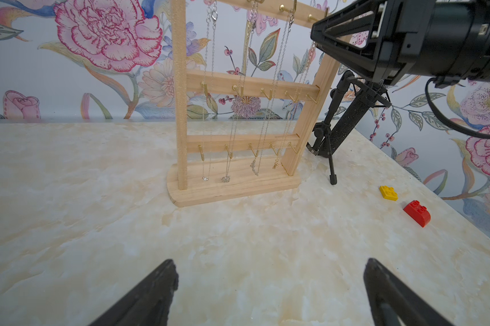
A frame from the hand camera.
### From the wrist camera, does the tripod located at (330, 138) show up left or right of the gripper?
Should be right.

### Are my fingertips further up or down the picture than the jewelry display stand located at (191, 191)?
The fingertips are further down in the picture.

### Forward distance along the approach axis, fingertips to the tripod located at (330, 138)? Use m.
I'd say 0.395m.

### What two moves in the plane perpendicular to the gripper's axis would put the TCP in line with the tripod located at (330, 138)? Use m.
In gripper coordinates, pointing the fingers straight at the tripod located at (330, 138) calls for a shift of 0.148m to the right and 0.082m down.

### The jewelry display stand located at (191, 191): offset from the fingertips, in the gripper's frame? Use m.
Move 0.129m to the left, 0.093m down and 0.194m forward.

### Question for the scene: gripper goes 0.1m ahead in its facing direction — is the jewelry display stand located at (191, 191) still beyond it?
Yes

